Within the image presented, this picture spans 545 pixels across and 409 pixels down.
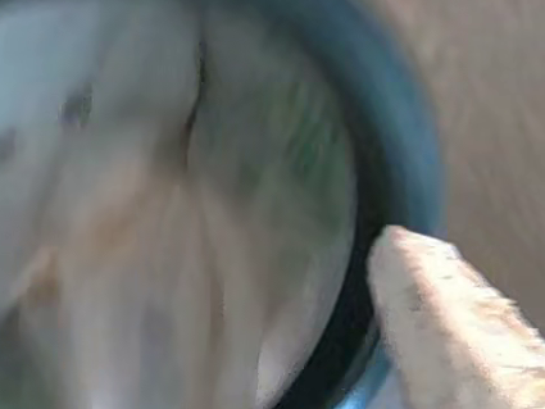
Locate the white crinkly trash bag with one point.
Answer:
(85, 260)

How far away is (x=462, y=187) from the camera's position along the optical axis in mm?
716

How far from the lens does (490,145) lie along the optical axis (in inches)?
28.32

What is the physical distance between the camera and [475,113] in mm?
701

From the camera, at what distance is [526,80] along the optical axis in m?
0.71

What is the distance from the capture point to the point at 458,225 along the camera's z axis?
0.73m
